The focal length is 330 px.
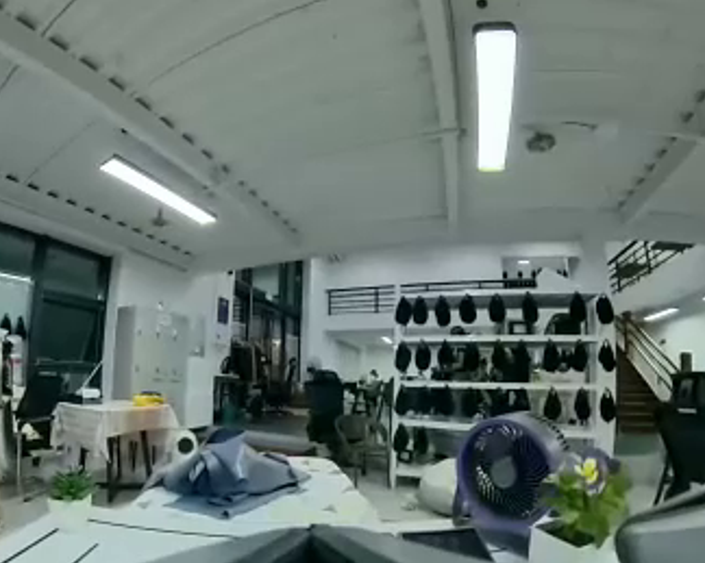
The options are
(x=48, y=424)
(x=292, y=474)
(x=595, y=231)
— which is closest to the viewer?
(x=292, y=474)

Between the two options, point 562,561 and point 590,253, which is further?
point 590,253

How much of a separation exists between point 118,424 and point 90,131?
234.0cm

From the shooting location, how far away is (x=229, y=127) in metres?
2.471

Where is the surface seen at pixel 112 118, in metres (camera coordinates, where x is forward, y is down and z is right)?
(1.896, -1.216, -1.561)

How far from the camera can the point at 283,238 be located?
401.4cm

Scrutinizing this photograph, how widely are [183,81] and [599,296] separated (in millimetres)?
3903

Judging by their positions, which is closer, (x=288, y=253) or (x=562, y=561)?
(x=562, y=561)

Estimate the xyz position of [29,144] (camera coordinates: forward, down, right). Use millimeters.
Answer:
(2070, -1385, -2646)

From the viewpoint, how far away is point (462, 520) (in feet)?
1.293

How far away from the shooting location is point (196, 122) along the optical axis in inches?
93.07

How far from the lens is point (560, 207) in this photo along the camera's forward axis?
3.385m

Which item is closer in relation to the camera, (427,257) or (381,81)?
(381,81)

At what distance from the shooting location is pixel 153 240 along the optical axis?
4.162 metres

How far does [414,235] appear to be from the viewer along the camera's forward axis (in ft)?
13.529

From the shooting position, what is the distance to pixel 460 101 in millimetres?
2207

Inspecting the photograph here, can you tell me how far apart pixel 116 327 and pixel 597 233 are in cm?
575.6

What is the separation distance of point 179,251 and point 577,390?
5.211 metres

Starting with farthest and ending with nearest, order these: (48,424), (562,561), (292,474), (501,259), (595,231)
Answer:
1. (501,259)
2. (595,231)
3. (48,424)
4. (292,474)
5. (562,561)

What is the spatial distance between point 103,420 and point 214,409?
9.189ft

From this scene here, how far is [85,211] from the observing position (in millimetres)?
3240

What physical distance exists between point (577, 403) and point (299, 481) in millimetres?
2923

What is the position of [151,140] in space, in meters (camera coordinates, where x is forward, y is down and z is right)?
(2.196, -1.127, -1.431)
